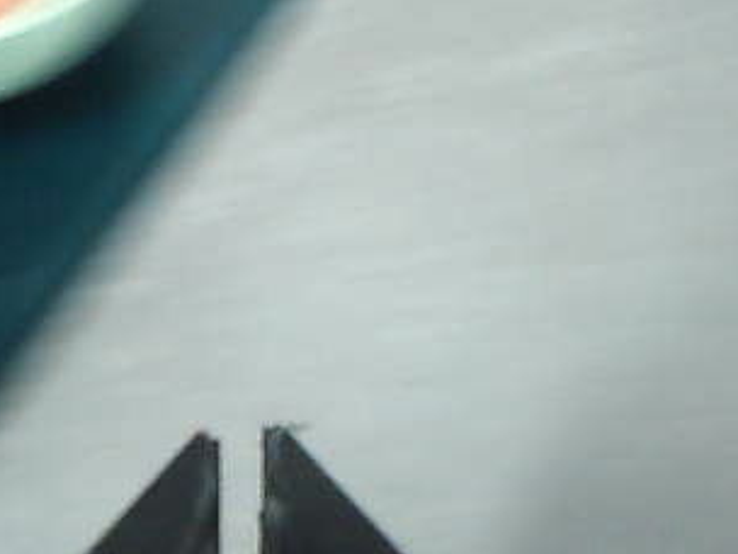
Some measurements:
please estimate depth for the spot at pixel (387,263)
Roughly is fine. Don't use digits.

Thirty-two centimetres

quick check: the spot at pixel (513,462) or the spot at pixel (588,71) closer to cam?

The spot at pixel (513,462)

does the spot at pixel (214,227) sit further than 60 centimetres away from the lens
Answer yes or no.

No

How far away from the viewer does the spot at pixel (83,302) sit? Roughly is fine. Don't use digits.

Thirty centimetres

